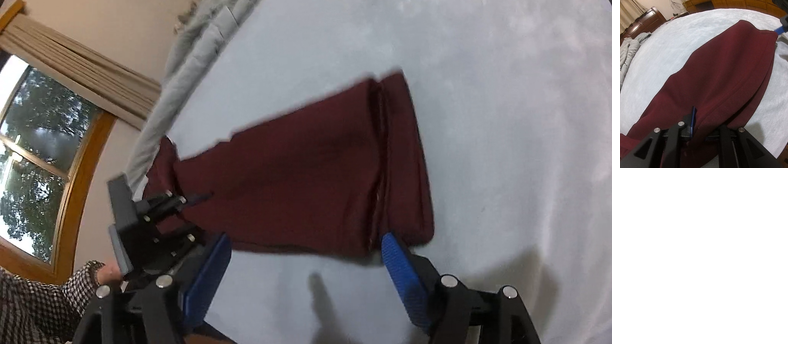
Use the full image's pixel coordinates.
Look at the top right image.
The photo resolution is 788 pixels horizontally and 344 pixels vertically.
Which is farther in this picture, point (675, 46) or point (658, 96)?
point (675, 46)

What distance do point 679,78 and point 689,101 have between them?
0.060 m

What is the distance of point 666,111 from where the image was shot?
14.2 cm

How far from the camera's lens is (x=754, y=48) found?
0.133 meters

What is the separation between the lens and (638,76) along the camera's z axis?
330 millimetres

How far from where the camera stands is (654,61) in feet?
1.039

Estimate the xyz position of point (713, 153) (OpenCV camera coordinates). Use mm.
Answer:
(17, 105, 88)

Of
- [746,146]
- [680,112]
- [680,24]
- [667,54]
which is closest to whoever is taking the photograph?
[746,146]

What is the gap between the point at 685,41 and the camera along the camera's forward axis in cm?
27.4

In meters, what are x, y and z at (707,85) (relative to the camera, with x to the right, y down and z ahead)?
(0.006, 0.003, 0.137)

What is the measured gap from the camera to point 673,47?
295 mm

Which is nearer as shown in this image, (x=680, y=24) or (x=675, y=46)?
(x=675, y=46)

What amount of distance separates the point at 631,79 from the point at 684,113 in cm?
53.1

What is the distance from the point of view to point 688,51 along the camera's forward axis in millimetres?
226

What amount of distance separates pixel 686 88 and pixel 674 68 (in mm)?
97

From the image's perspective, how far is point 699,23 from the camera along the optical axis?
1.091 ft

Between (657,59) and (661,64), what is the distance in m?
0.078
